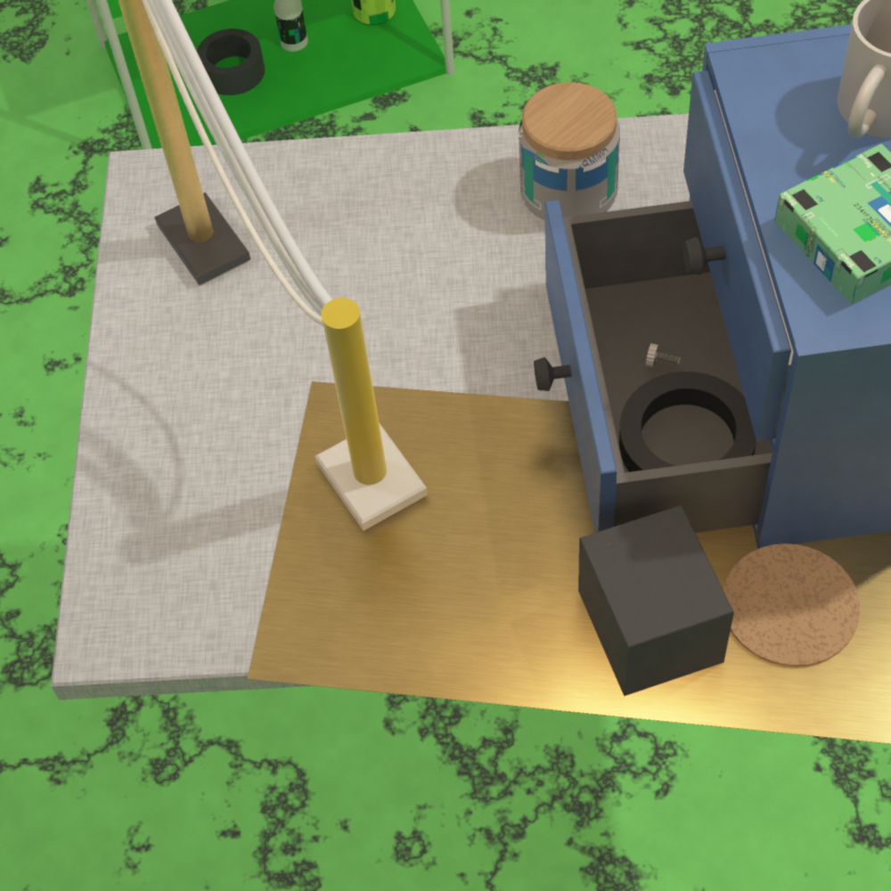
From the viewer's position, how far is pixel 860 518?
1.248 meters

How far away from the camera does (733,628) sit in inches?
48.42

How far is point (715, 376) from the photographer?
4.416 feet

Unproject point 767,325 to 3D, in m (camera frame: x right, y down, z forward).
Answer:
(0.216, -0.080, 1.083)

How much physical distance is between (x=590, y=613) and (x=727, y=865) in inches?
33.76

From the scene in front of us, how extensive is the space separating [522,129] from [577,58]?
1.382 meters

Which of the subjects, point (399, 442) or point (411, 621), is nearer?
point (411, 621)

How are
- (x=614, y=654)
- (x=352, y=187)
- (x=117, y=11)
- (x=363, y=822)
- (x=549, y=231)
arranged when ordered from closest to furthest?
(x=614, y=654) < (x=549, y=231) < (x=352, y=187) < (x=363, y=822) < (x=117, y=11)

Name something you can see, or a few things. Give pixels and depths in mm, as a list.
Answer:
- bolt (659,357): 1346 mm

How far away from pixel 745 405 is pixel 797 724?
26.3cm

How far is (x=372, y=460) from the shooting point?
1277mm

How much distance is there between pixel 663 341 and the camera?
4.490ft

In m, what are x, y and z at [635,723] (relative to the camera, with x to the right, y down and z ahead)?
(0.245, 0.357, 2.076)

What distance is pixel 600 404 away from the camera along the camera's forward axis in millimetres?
1206

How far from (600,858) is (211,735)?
0.526m

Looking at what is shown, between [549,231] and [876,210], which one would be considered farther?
[549,231]

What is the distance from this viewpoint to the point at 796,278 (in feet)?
3.571

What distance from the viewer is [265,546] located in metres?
1.299
